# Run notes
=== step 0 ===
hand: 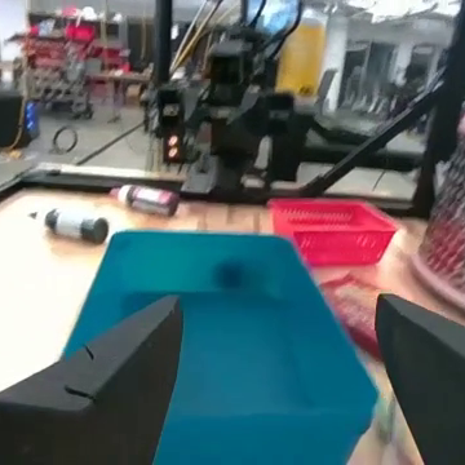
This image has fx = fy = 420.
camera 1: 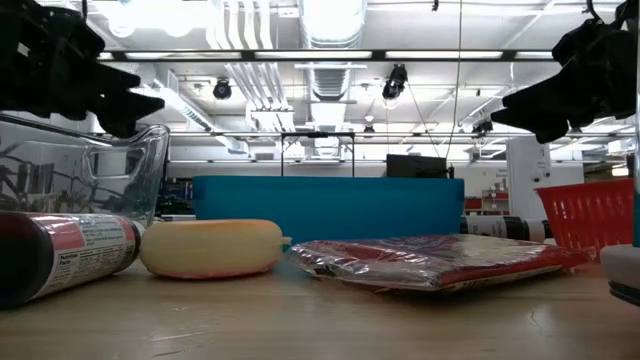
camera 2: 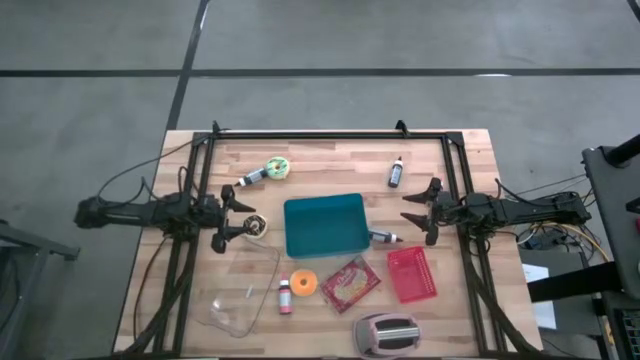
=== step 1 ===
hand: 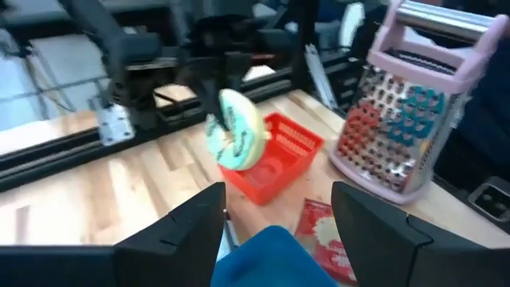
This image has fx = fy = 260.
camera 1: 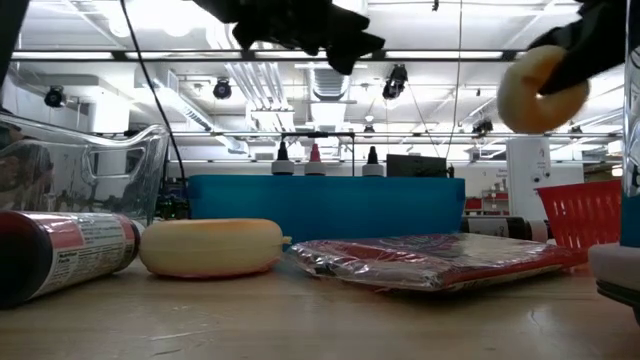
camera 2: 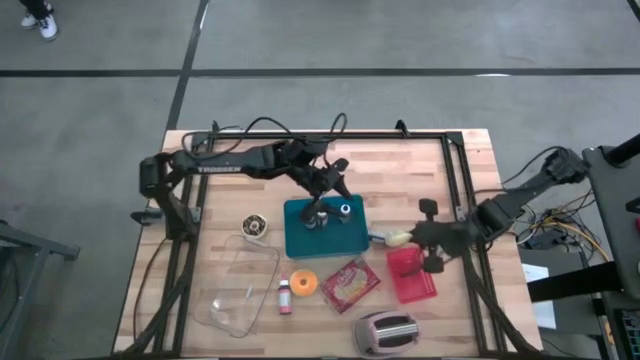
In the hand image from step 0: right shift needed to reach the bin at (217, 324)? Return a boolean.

False

